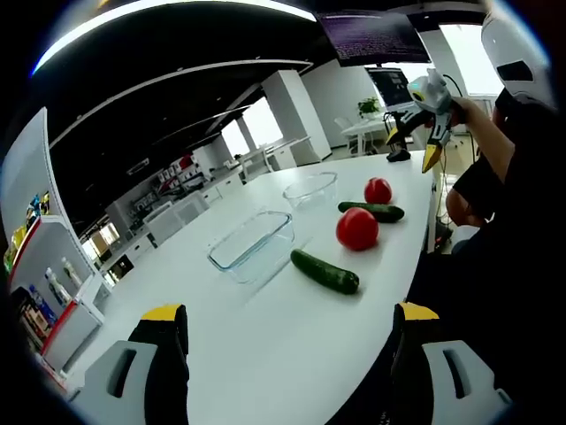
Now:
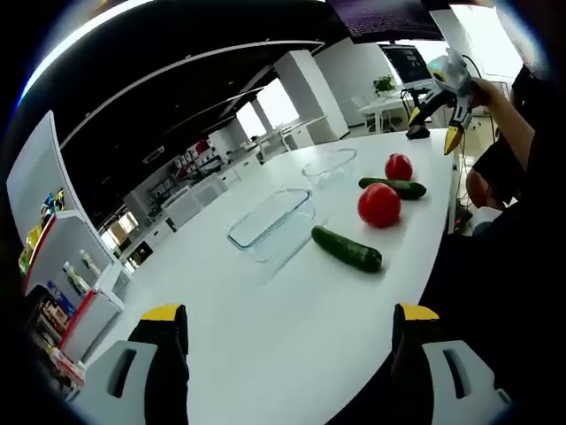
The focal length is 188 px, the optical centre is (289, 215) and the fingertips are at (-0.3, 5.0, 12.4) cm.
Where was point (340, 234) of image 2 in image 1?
[318, 257]
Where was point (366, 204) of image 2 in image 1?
[344, 229]
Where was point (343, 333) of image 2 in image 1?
[323, 352]
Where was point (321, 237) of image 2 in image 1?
[300, 260]
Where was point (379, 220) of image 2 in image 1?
[357, 244]
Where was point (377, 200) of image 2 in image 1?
[354, 224]
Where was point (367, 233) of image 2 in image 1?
[345, 256]
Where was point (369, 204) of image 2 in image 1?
[347, 229]
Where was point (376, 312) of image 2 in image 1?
[355, 331]
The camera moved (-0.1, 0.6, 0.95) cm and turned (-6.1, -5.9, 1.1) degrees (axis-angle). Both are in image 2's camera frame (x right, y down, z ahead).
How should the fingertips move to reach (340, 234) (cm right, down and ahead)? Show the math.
Match in image 1: (318, 257)
Lens distortion: small
Without the rotation = (318, 257) rotated by (6.1, 5.9, -1.1) degrees = (338, 236)
Parallax in x = 338 - 340 = -2 px, too small to triangulate
Depth ≈ 32.9 cm
Right of the camera ≈ 9.2 cm
Down from the camera ≈ 3.4 cm
Offset = (right, down, depth) - fingertips = (9.2, 3.4, 32.9) - (-0.3, 5.0, 12.4) = (9.5, -1.6, 20.5) cm
Is that point where the fingertips would close? no
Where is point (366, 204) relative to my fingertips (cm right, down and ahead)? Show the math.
Match in image 1: (344, 229)
Lens distortion: small
Without the rotation = (344, 229) rotated by (6.1, 5.9, -1.1) degrees = (366, 208)
Parallax in y = 208 - 204 = 4 px, too small to triangulate
Depth ≈ 27.6 cm
Right of the camera ≈ 12.1 cm
Down from the camera ≈ -1.7 cm
Offset = (right, down, depth) - fingertips = (12.1, -1.7, 27.6) - (-0.3, 5.0, 12.4) = (12.4, -6.7, 15.2) cm
Is that point where the fingertips would close? no
